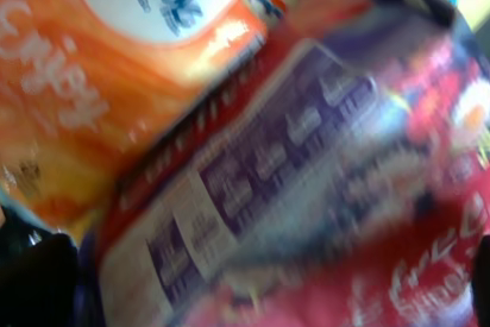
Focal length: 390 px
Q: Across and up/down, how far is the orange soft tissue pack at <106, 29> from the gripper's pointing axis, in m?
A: It's 0.034 m to the left and 0.053 m up in the gripper's frame.
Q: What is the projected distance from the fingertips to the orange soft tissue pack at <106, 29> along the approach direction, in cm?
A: Looks like 1.2 cm.
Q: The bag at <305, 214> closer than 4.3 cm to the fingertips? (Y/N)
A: Y
